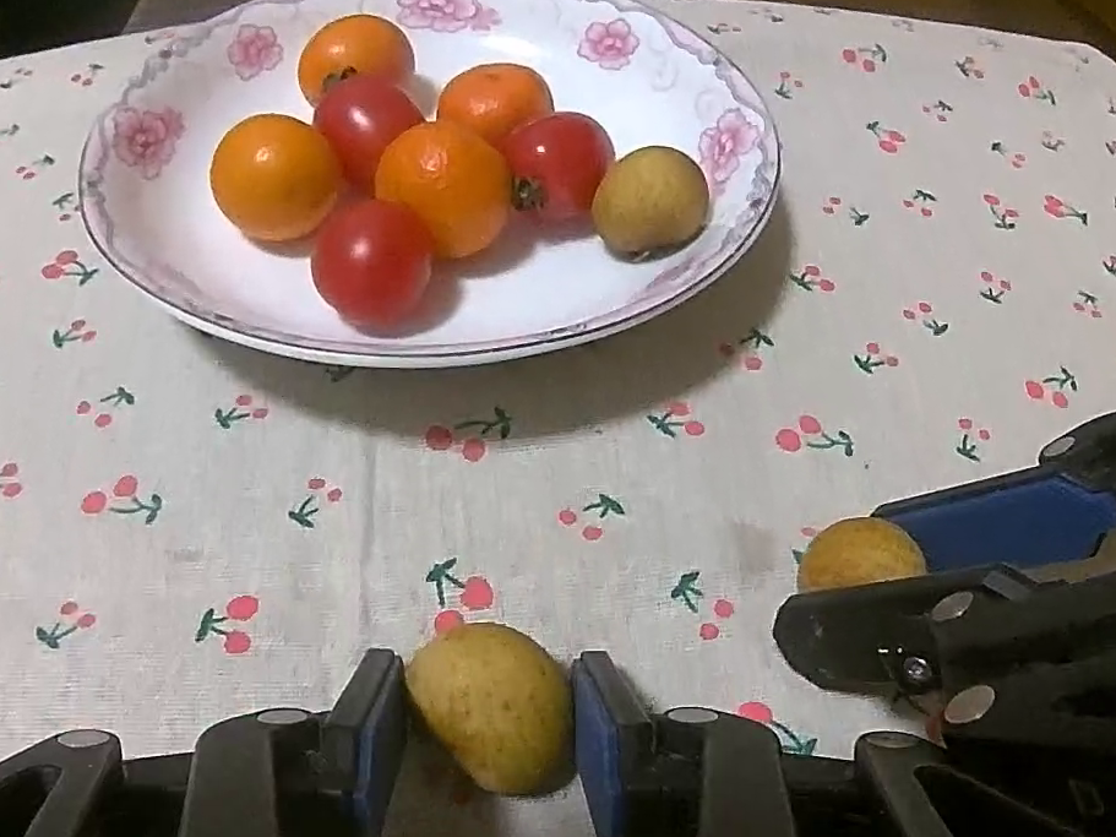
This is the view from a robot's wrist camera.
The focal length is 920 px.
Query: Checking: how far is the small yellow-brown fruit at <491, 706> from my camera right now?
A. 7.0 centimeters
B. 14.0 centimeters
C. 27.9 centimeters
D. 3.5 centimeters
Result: B
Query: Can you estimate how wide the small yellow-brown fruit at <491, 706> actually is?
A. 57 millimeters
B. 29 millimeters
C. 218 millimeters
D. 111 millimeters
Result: B
